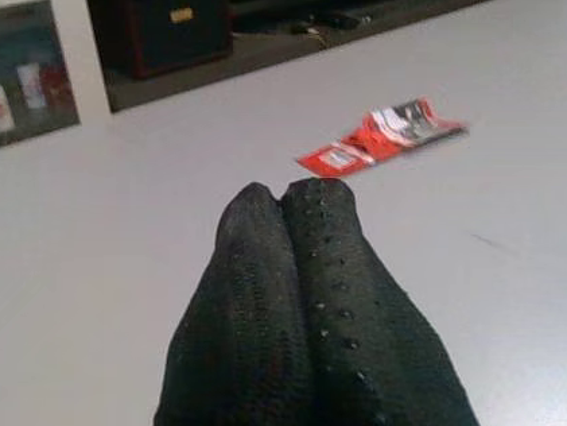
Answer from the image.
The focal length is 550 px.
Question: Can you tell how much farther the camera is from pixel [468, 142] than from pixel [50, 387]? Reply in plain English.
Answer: Around 19.4 cm deeper.

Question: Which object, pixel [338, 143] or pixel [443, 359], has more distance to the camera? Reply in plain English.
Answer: Pixel [338, 143].

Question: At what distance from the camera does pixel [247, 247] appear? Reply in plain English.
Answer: Pixel [247, 247] sits about 7.4 cm away.

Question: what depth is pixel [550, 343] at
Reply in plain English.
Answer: Roughly 26.0 cm.

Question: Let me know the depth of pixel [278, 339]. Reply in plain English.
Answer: 6.3 cm from the camera.

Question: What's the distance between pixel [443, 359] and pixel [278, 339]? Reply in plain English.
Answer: Somewhere around 2.0 cm.

